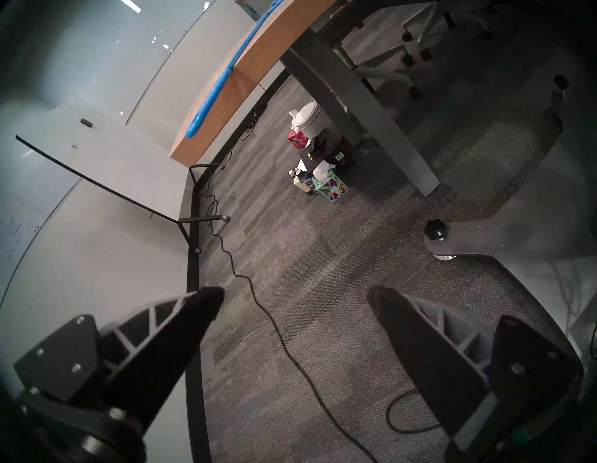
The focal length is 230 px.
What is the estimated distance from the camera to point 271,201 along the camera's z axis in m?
1.591

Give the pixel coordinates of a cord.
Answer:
(275, 323)

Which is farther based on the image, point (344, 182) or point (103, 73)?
point (103, 73)

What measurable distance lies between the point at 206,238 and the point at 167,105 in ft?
5.478

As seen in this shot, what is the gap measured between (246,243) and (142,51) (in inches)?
95.50

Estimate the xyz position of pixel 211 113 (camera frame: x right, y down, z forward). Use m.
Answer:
(-0.112, -0.152, 0.283)

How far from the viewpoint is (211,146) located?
2.848m

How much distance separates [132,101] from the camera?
7.373 feet

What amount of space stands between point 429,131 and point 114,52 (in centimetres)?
309.5

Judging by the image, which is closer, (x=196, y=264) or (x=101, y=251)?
(x=101, y=251)

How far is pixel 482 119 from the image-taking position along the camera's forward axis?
74.6 cm

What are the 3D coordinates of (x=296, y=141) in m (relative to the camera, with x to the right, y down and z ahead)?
(0.001, -0.616, 1.556)

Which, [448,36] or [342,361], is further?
[448,36]

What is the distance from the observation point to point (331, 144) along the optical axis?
1129 mm

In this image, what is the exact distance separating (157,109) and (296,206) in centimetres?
230.9

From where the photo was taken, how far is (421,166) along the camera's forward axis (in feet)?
2.443

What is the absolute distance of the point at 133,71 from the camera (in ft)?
6.767

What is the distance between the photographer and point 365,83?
1.262 meters
